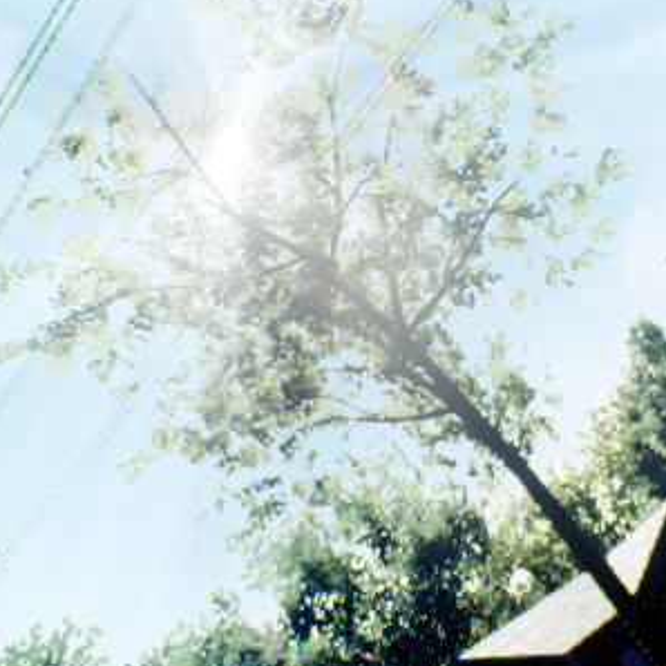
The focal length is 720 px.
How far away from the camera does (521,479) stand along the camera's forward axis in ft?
67.2

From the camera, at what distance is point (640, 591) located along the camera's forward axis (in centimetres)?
3084

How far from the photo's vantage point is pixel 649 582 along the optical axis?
103ft

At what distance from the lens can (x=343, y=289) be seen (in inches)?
823

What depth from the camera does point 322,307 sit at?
813 inches

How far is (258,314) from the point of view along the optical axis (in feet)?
68.3

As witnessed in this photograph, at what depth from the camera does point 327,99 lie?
18892 mm

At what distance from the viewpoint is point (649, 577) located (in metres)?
31.4

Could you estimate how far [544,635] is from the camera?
98.3ft

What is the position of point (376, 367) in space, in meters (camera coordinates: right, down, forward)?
(1.70, 0.94, 25.34)
